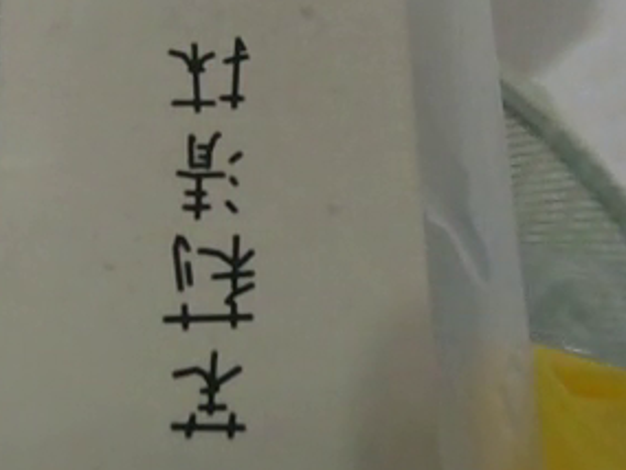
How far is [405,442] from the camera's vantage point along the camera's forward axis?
7.1cm

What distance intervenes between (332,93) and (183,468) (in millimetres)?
33

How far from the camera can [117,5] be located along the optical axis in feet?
0.236

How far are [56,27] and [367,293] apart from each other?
0.035 metres

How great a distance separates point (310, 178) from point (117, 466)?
1.07 inches

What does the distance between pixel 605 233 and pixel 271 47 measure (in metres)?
0.227

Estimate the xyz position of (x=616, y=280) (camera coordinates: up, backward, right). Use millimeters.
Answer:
(-12, -274, 90)

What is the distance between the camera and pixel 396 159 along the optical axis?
7.5 centimetres

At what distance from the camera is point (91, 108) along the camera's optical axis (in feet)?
0.230

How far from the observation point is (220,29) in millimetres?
74

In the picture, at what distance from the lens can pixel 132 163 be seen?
0.230 feet

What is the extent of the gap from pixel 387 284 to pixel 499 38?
15.36 inches

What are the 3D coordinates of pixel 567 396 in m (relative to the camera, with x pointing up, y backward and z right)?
(-0.014, -0.083, 0.023)

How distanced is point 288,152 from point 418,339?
0.061ft

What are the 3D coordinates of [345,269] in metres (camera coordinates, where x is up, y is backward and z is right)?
(-0.003, -0.072, 0.003)

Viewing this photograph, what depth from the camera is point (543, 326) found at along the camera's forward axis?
282 mm

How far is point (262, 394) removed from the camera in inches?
2.73

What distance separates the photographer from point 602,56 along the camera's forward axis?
1.577 ft
